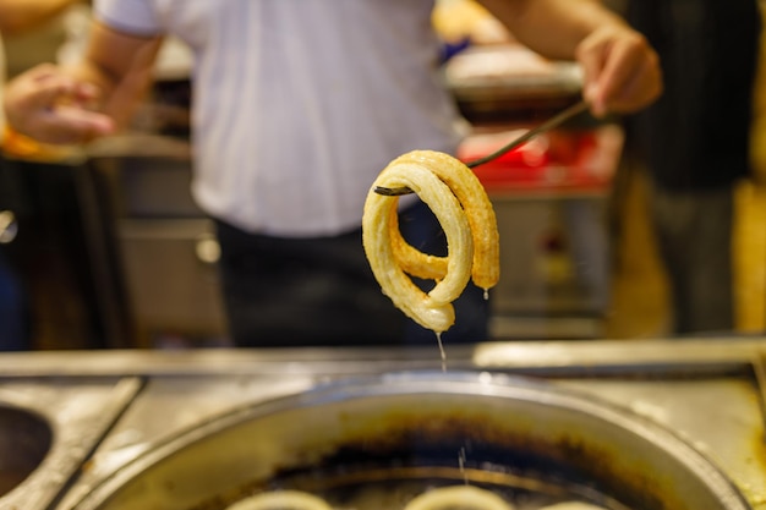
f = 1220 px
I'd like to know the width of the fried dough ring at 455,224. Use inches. My estimate is 4.4 in.
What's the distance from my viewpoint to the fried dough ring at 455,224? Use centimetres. About 99.7 cm from the camera.
